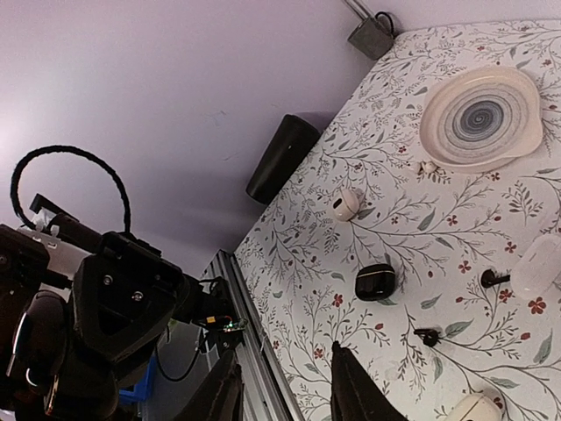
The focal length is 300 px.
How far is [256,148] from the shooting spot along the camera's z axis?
71.9 cm

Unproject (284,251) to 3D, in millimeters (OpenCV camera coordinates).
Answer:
(5, 79, 554)

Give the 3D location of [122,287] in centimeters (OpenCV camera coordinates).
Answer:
(-9.6, 4.7, 15.9)

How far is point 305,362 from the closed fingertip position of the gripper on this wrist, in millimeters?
321

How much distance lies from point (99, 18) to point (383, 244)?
717 mm

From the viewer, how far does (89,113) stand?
556 millimetres

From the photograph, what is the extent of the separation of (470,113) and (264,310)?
17.94 inches

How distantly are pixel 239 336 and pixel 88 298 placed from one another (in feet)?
1.398

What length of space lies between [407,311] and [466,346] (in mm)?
84

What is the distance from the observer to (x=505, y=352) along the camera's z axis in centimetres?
19.5

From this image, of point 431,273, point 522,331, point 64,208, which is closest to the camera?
point 522,331

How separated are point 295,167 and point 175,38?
1.334 ft

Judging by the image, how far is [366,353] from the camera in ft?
1.020

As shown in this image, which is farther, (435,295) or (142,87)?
(142,87)

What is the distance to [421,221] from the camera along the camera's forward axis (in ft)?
1.151

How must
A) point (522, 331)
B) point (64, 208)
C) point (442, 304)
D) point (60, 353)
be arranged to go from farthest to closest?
point (64, 208), point (442, 304), point (522, 331), point (60, 353)

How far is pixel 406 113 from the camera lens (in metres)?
0.476

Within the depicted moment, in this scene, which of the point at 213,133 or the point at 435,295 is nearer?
the point at 435,295

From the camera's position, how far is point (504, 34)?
0.355 m

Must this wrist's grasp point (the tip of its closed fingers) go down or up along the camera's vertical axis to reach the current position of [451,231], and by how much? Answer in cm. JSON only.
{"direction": "up", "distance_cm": 2.6}

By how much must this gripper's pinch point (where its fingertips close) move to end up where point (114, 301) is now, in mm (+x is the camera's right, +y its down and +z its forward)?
(-98, 1, 56)

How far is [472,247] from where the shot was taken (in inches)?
10.88

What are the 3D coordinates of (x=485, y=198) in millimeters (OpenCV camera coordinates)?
(233, -12, 289)

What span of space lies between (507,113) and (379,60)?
0.429 m

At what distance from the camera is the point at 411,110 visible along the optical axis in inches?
18.37

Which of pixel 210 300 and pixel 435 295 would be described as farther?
pixel 210 300

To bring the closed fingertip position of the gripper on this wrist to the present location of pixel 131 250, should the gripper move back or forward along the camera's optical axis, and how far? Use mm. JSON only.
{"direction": "forward", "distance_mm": 90}
